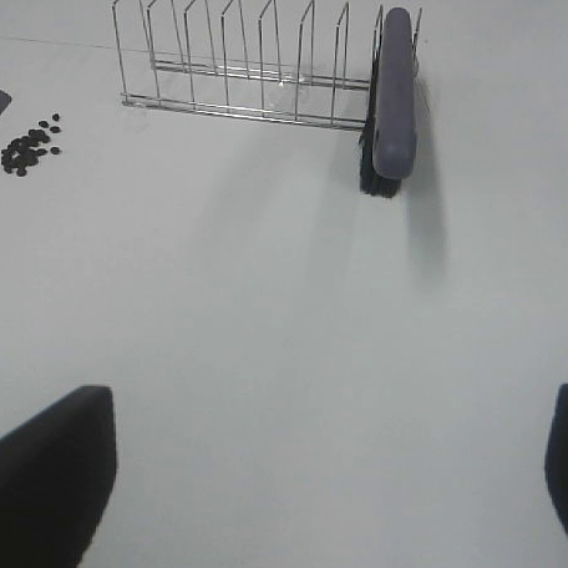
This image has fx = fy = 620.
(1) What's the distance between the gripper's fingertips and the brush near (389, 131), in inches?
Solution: 12.1
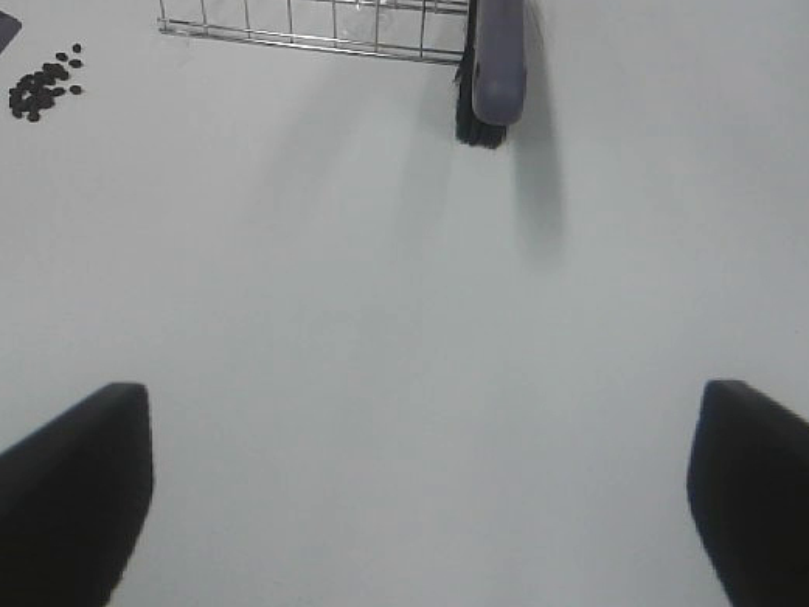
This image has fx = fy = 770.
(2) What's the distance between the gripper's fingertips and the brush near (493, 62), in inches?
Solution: 12.2
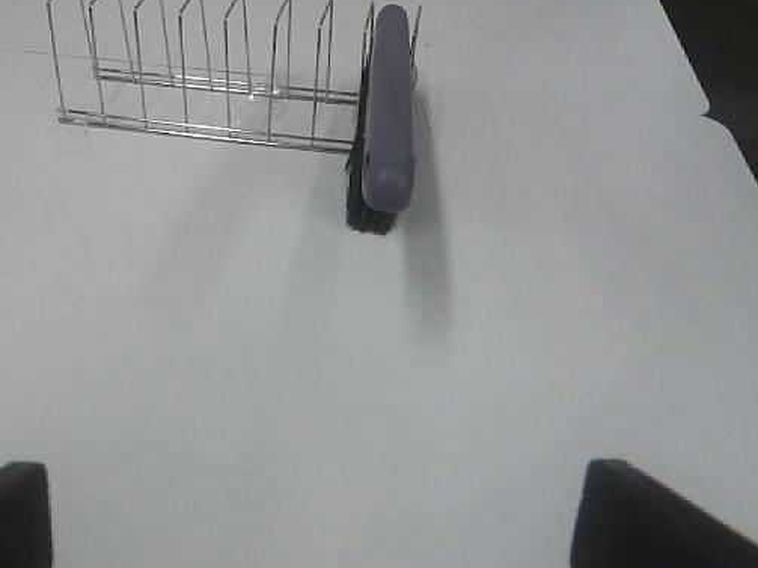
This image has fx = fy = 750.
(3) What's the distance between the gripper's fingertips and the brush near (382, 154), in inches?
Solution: 12.1
